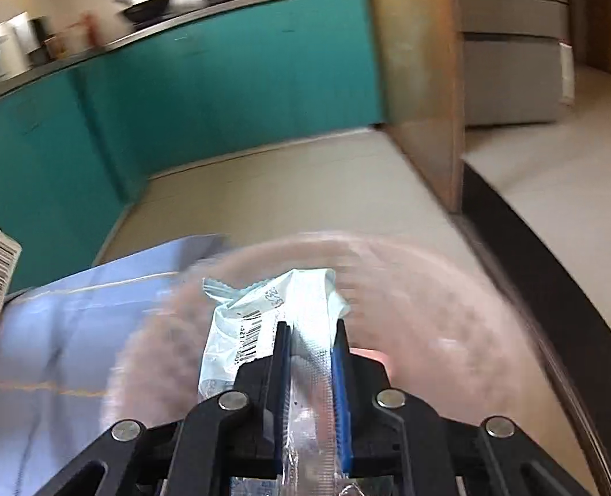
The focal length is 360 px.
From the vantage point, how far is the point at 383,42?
1.39 m

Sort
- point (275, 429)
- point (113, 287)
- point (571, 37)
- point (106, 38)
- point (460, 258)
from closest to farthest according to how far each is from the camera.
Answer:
point (275, 429) < point (113, 287) < point (460, 258) < point (106, 38) < point (571, 37)

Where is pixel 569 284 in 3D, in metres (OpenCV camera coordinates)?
(0.718, 0.103, 0.769)

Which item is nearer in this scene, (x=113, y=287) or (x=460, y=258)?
(x=113, y=287)

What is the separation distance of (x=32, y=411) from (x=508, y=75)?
6.609ft

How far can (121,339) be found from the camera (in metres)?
0.31

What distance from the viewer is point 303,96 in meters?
1.61

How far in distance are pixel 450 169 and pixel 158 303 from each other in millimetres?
1003

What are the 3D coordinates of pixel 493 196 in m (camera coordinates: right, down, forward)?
(0.674, -0.183, 1.141)

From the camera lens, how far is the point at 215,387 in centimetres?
15.1

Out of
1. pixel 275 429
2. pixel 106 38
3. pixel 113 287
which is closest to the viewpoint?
pixel 275 429

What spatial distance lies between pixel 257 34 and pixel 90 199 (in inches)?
40.69

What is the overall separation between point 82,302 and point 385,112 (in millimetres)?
1651

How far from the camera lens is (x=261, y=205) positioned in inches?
53.79

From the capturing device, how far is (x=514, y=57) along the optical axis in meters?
1.34

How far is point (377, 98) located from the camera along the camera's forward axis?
164.6 cm

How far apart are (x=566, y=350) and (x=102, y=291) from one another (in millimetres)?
901

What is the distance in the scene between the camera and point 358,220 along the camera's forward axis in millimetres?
1178

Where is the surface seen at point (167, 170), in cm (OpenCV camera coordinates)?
(-74.5, -41.6, 177.9)

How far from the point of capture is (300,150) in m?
1.70

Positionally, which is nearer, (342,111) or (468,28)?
(468,28)

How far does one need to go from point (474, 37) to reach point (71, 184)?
1816 millimetres

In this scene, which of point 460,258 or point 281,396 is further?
point 460,258
